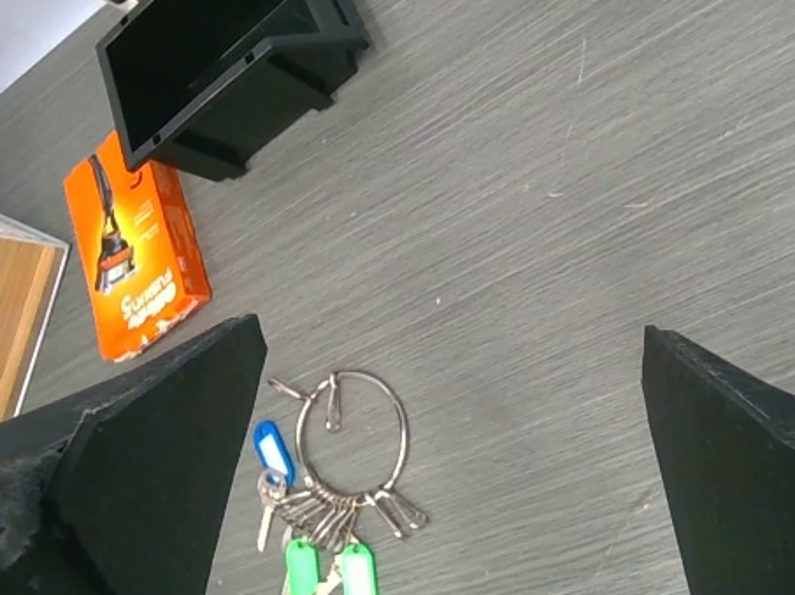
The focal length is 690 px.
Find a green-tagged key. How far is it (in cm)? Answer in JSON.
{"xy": [358, 571], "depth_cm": 40.9}
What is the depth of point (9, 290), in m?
0.62
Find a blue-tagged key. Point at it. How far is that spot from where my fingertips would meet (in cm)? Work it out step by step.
Where the fingertips would meet: at (447, 342), depth ≈ 14.9 cm
Blue-tagged key: at (272, 451), depth ≈ 45.7 cm
Ahead = object depth - fingertip depth = 45.7 - 14.9 = 30.8 cm
Right of the fingertips ≈ -12.2 cm
Down from the fingertips ≈ 11.1 cm
Distance = √(ahead² + right² + down²) = √(30.8² + (-12.2)² + 11.1²) = 34.9 cm
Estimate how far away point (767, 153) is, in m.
0.35
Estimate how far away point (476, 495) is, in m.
0.39
